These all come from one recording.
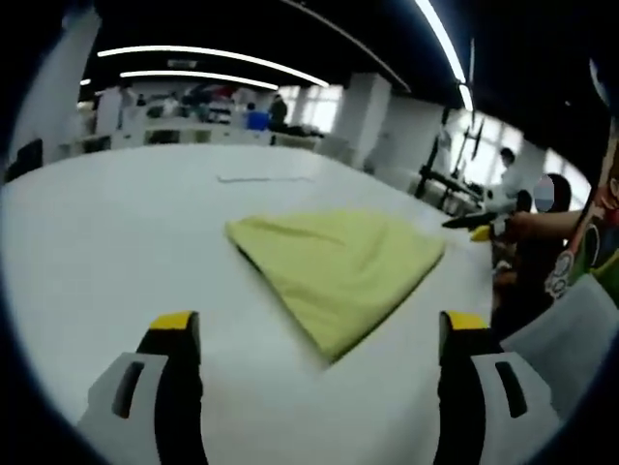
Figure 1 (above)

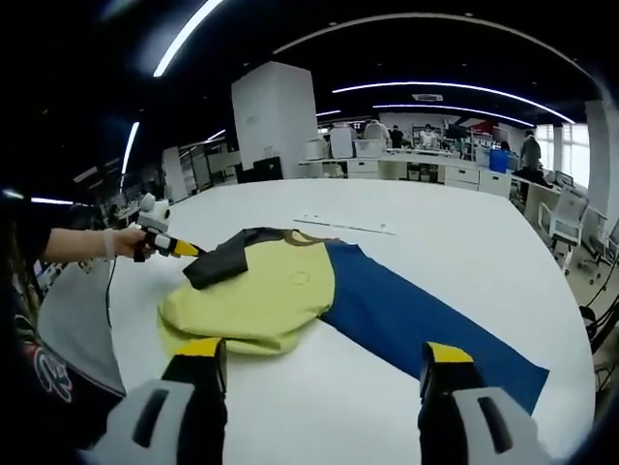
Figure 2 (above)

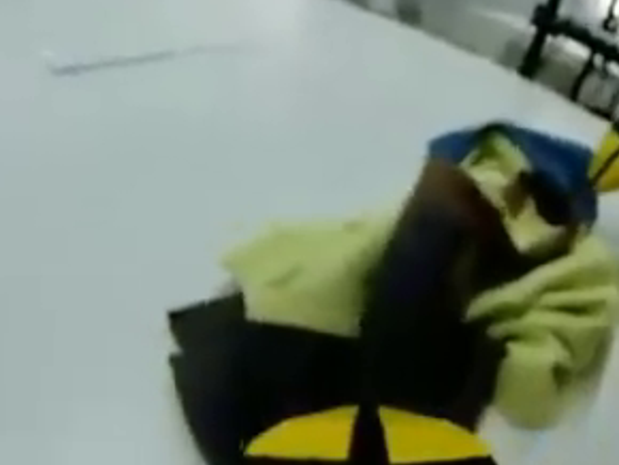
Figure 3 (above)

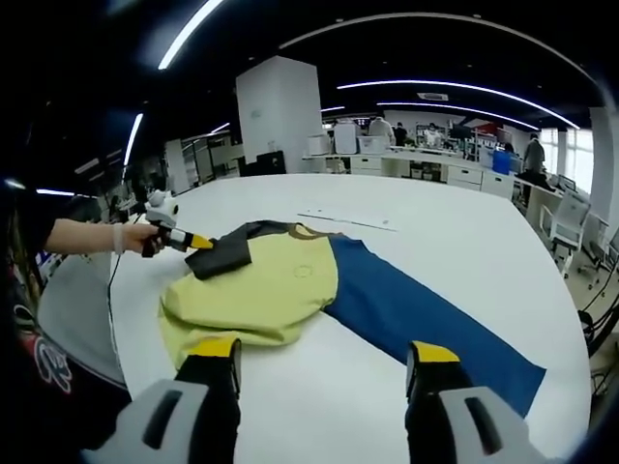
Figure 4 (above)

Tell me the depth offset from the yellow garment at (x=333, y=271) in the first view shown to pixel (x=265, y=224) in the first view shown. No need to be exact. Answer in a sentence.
The depth offset of pixel (x=265, y=224) in the first view shown relative to the yellow garment at (x=333, y=271) in the first view shown is 5 cm.
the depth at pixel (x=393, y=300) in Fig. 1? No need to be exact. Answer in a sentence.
Pixel (x=393, y=300) in Fig. 1 has a depth from the camera of 21 cm.
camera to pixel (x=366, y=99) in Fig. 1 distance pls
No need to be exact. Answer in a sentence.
The distance from the camera to pixel (x=366, y=99) in Fig. 1 is 363 cm.
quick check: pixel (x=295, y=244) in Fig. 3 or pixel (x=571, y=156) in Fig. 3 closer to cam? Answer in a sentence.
The nearer to the camera, of pixel (x=295, y=244) in Fig. 3 and pixel (x=571, y=156) in Fig. 3, is pixel (x=295, y=244) in Fig. 3.
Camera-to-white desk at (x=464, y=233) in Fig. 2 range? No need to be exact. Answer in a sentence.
The depth of the white desk at (x=464, y=233) in Fig. 2 is 40 cm.
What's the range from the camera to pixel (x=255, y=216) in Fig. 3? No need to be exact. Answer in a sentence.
Pixel (x=255, y=216) in Fig. 3 lies at roughly 24 cm from the camera.
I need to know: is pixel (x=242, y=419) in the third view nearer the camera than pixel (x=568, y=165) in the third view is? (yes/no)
yes
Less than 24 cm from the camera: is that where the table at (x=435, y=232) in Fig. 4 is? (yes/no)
no
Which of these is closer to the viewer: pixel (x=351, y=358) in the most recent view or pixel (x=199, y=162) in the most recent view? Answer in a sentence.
Out of pixel (x=351, y=358) in the most recent view and pixel (x=199, y=162) in the most recent view, closest to the camera is pixel (x=351, y=358) in the most recent view.
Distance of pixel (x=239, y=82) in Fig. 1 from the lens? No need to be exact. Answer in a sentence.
The camera sees pixel (x=239, y=82) in Fig. 1 at a depth of 482 cm.
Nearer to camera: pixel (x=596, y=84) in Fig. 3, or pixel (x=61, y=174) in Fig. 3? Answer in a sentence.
When pixel (x=596, y=84) in Fig. 3 and pixel (x=61, y=174) in Fig. 3 are compared by distance to the camera, the closer is pixel (x=61, y=174) in Fig. 3.
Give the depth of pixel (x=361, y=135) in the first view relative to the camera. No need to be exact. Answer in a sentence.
The distance from the camera to pixel (x=361, y=135) in the first view is 388 cm.
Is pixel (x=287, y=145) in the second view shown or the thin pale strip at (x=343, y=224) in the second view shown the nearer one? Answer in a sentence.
Pixel (x=287, y=145) in the second view shown and the thin pale strip at (x=343, y=224) in the second view shown differ in depth, and the closer of them is the thin pale strip at (x=343, y=224) in the second view shown.
